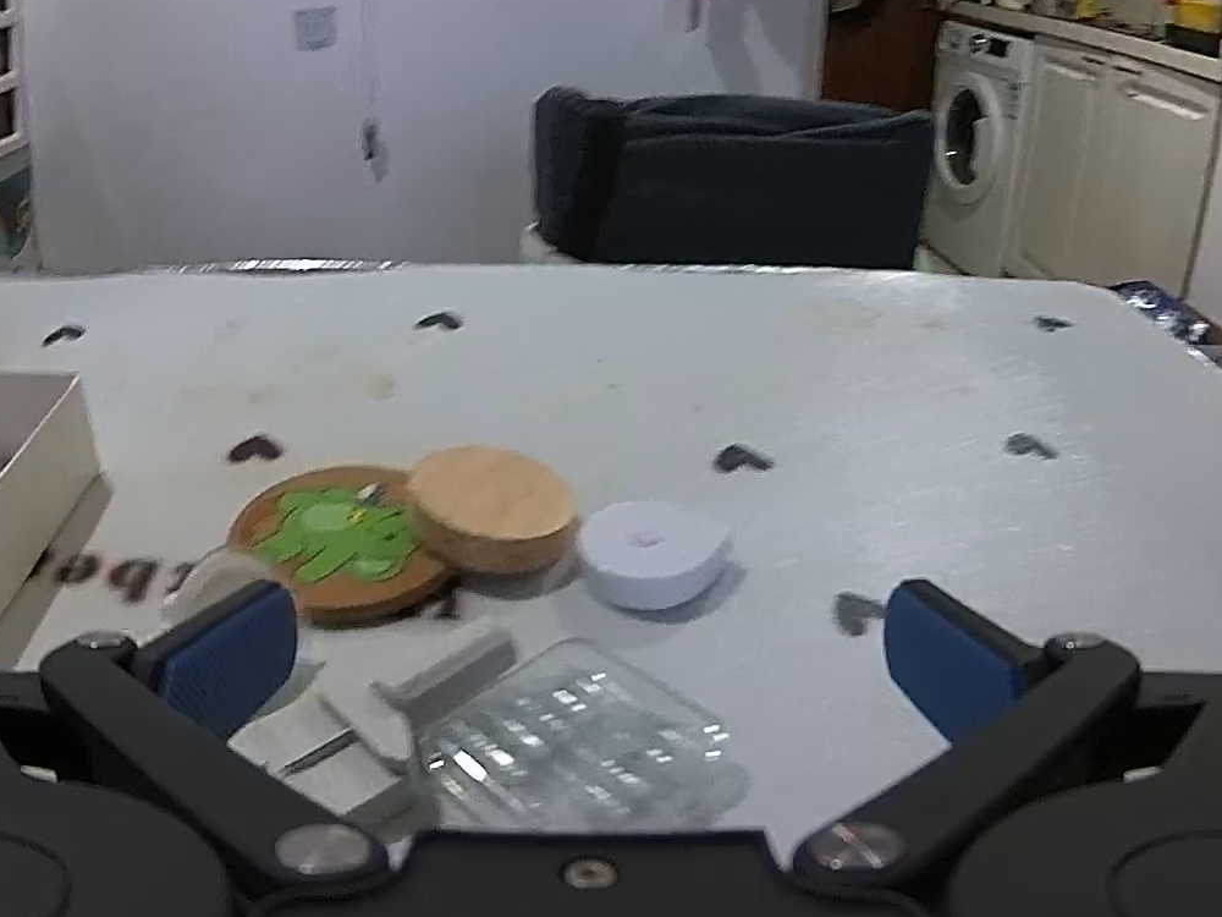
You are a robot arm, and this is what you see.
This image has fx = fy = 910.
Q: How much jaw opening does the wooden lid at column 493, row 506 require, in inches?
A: About 2.7 in
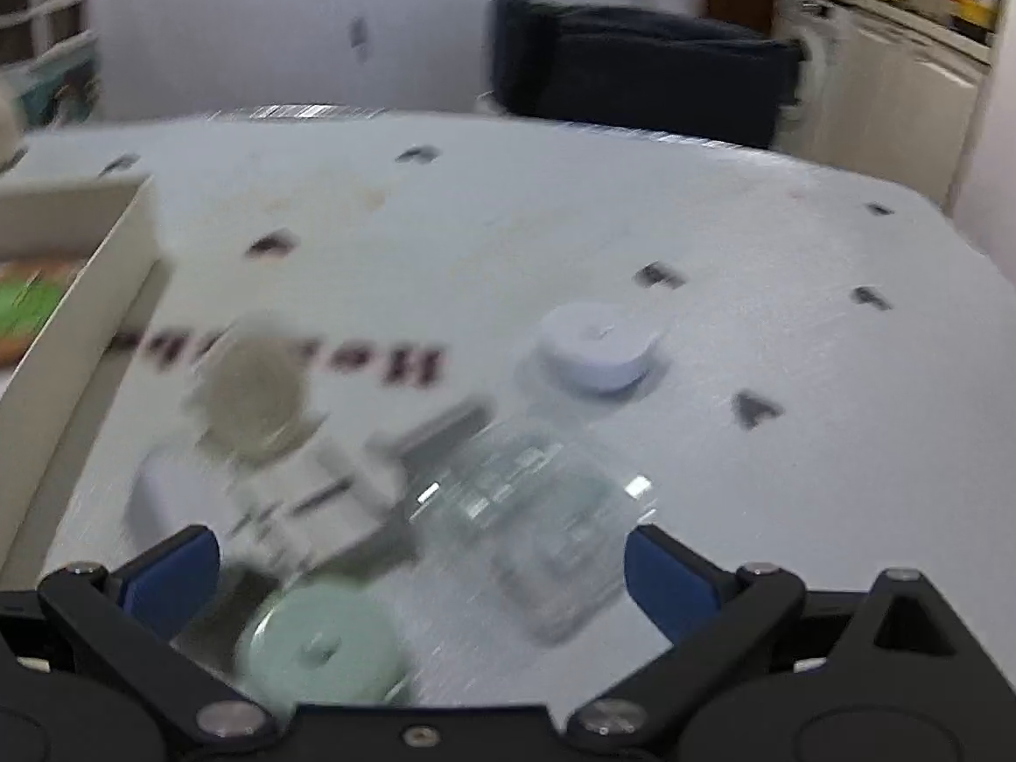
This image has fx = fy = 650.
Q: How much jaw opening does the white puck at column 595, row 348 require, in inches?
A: About 2.3 in
